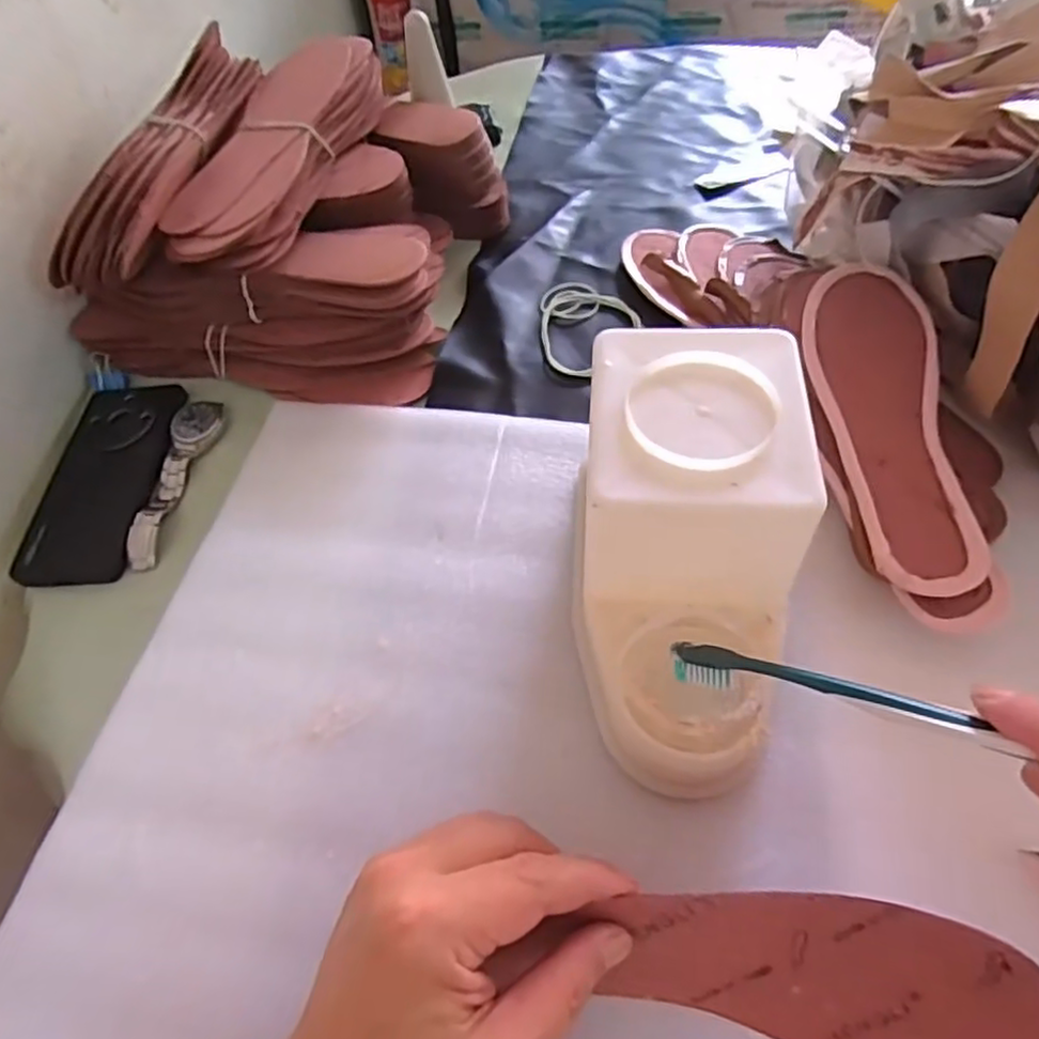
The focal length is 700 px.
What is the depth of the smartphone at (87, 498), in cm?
49.4
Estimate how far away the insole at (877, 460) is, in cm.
40.4
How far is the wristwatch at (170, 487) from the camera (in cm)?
48.7
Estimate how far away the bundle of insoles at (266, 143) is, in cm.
51.4
